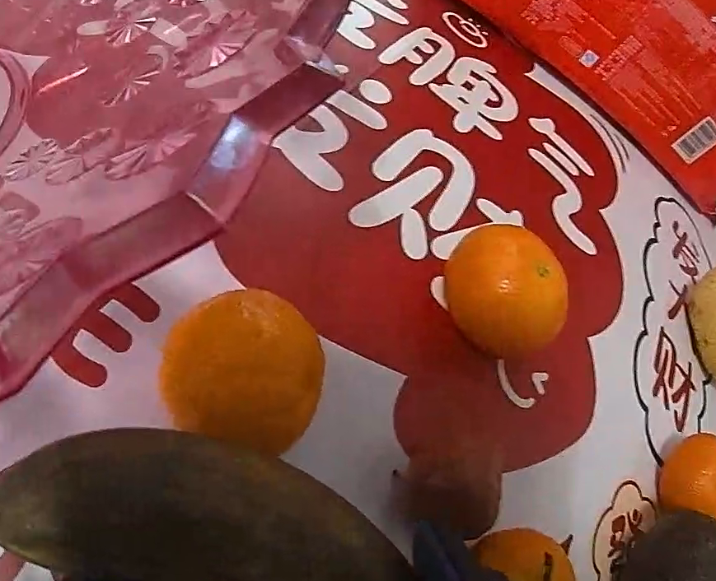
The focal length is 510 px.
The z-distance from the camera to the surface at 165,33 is 5.4in.
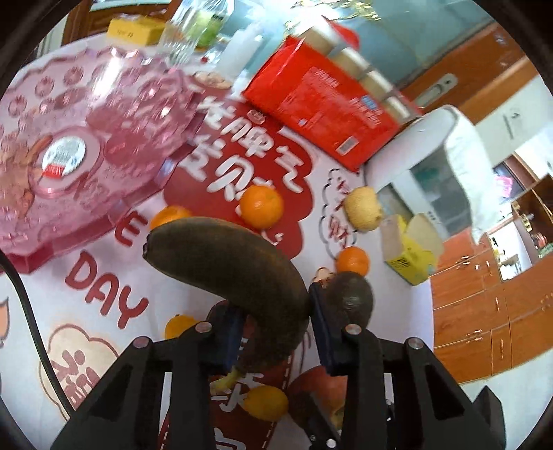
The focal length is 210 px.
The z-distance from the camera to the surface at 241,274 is 3.5in.
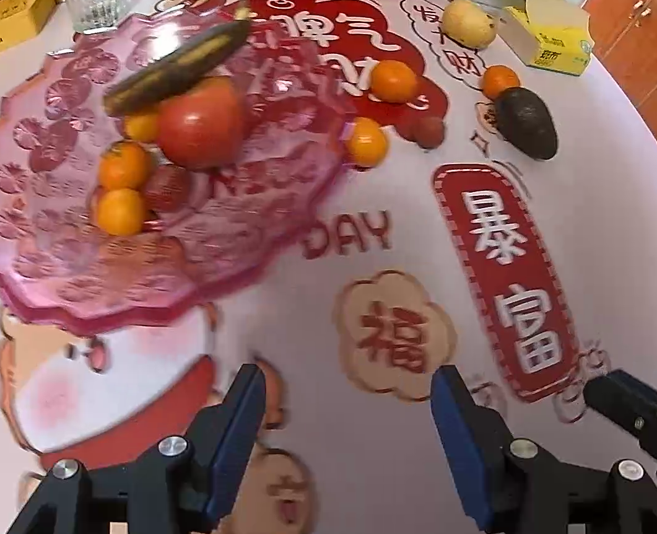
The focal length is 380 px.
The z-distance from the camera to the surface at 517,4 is 16.6in.
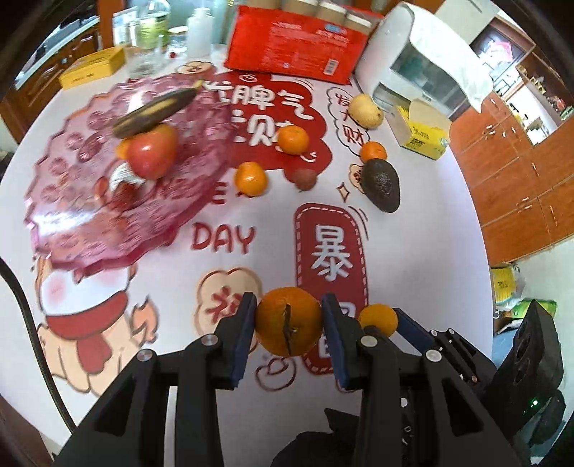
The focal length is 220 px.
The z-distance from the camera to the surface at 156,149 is 7.2in.
